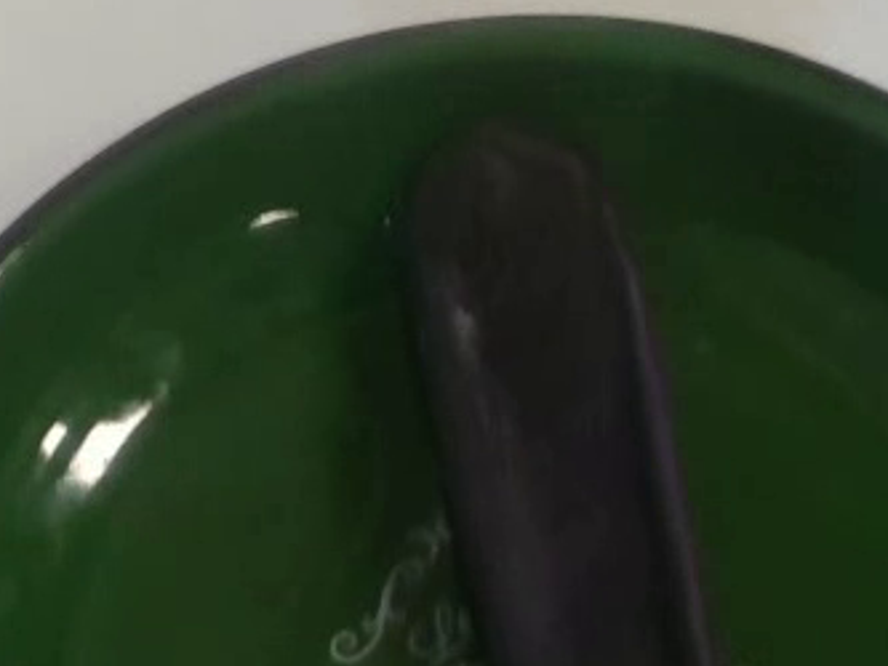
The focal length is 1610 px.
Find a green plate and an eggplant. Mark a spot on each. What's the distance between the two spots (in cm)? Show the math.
Green plate: at (68, 502), depth ≈ 27.8 cm
Eggplant: at (582, 659), depth ≈ 23.8 cm
Difference across the image ≈ 8.5 cm
Depth difference = 27.8 − 23.8 = 4.0 cm
Total distance = √(difference across the image² + depth difference²) = √(8.5² + 4.0²) = 9.4 cm
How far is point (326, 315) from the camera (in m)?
0.289
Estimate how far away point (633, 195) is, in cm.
28.5
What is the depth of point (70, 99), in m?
0.320
